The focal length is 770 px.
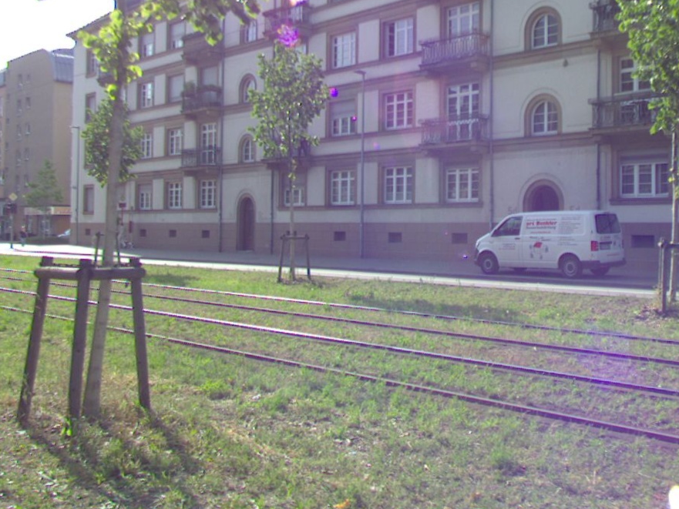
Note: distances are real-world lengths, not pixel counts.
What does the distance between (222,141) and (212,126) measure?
37.7 inches

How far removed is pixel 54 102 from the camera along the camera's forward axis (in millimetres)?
80833

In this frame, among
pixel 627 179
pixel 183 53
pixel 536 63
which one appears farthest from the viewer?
pixel 183 53

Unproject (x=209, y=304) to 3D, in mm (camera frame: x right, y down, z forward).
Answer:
(-3060, 1134, 18868)

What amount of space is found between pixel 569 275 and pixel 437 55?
1288cm

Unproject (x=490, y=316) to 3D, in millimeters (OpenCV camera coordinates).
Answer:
(2934, 1165, 14766)

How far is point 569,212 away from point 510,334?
15.7 metres

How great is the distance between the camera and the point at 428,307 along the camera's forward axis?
16402mm

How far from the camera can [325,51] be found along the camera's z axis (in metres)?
36.5

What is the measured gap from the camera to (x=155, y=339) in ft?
41.0

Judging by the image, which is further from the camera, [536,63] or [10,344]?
[536,63]

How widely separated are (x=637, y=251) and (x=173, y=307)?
50.5 feet

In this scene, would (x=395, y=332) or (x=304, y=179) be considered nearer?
(x=395, y=332)

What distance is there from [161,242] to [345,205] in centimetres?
1662

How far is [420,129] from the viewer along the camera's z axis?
32.0 metres

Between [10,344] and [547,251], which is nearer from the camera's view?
[10,344]

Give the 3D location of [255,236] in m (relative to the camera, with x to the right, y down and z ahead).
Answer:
(-4.28, -0.94, 40.88)

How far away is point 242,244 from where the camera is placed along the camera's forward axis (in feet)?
139

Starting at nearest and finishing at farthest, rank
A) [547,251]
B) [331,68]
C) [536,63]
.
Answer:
[547,251]
[536,63]
[331,68]

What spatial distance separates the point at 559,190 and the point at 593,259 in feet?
20.2

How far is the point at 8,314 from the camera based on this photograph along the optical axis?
1739 cm

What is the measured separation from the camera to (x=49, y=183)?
73.8 metres

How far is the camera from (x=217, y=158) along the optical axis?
143ft
